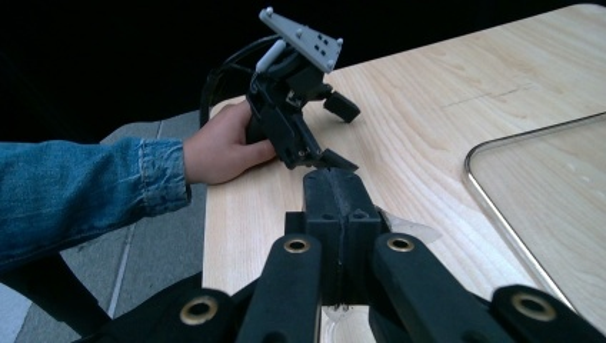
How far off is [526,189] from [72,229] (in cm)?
42.0

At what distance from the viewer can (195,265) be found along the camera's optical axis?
1089mm

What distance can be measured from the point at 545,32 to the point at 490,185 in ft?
1.044

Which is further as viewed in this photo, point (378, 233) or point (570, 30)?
point (570, 30)

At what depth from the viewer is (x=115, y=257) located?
1.174 metres

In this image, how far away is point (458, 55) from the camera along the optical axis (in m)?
0.441

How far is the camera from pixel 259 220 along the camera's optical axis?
0.990 ft

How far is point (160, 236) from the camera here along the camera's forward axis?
3.958ft

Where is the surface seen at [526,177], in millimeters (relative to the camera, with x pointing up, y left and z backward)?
(-6, -201, -276)

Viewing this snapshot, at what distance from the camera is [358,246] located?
0.081 m

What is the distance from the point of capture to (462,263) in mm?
235

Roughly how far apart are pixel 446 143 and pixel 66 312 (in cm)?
55.2

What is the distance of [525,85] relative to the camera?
36.7cm

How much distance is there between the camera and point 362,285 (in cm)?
8.2

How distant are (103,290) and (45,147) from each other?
101.7cm

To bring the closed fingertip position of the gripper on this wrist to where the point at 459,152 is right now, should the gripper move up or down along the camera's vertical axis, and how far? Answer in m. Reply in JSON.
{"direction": "up", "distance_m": 0.026}

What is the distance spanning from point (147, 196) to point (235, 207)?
88 millimetres

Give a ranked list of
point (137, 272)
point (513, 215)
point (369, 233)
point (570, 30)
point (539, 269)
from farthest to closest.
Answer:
1. point (137, 272)
2. point (570, 30)
3. point (513, 215)
4. point (539, 269)
5. point (369, 233)

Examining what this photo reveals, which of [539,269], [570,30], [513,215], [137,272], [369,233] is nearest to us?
[369,233]

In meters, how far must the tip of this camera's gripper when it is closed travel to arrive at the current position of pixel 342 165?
0.181

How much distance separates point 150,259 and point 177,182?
3.205ft

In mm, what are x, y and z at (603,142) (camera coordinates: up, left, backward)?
(27, -280, -287)

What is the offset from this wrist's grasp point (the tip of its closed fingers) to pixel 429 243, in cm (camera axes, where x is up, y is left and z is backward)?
(-5.1, -9.2, -13.4)

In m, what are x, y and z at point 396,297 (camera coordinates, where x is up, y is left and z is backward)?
(-0.025, -0.018, -0.061)

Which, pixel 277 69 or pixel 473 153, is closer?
pixel 277 69

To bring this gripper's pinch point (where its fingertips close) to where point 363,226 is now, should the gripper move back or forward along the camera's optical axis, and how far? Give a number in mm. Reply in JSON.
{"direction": "back", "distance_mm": 32}

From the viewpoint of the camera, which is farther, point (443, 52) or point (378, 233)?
point (443, 52)
